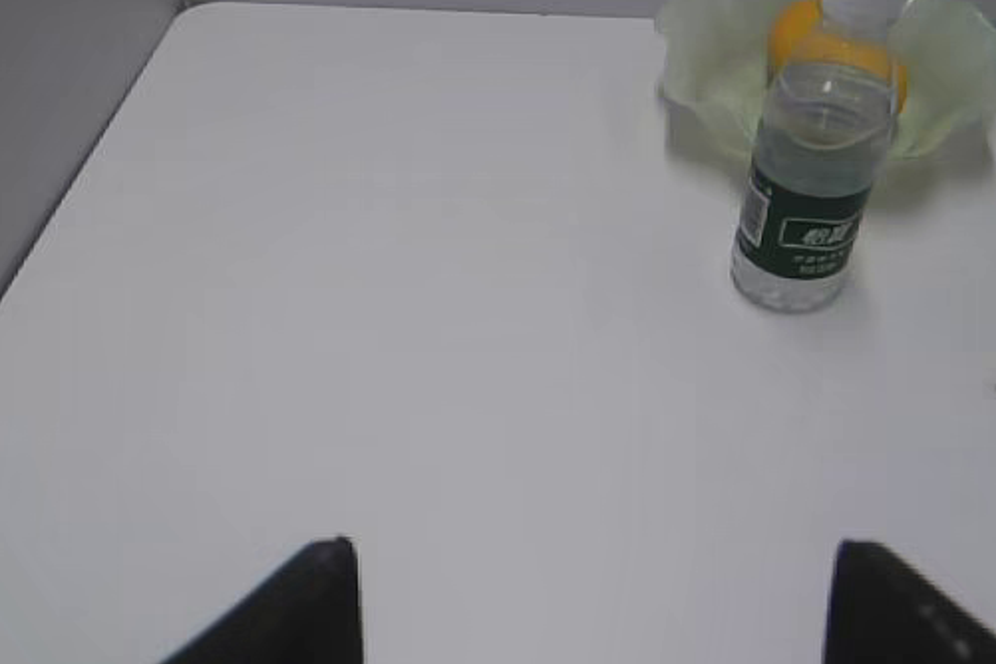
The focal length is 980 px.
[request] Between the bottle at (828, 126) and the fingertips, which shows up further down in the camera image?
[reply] the fingertips
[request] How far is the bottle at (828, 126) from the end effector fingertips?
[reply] 0.350 metres
